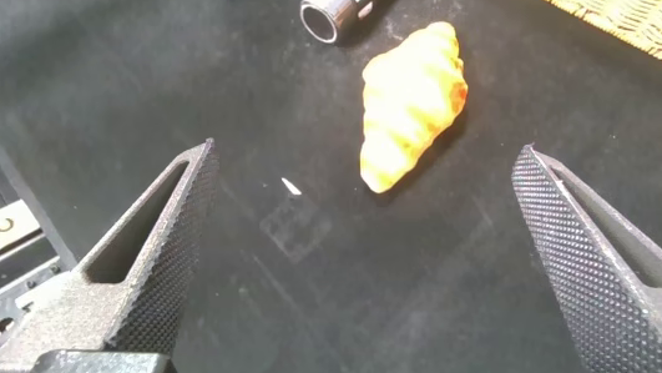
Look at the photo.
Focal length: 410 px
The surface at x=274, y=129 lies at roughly 0.375 m from the camera.
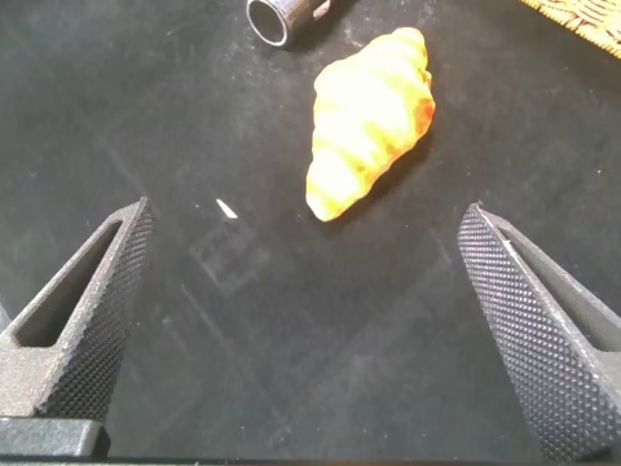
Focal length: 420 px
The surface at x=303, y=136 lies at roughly 0.328 m from the camera.
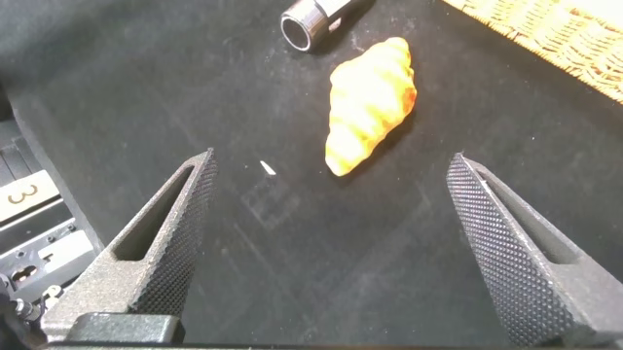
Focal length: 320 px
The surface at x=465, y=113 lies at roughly 0.309 m from the camera.
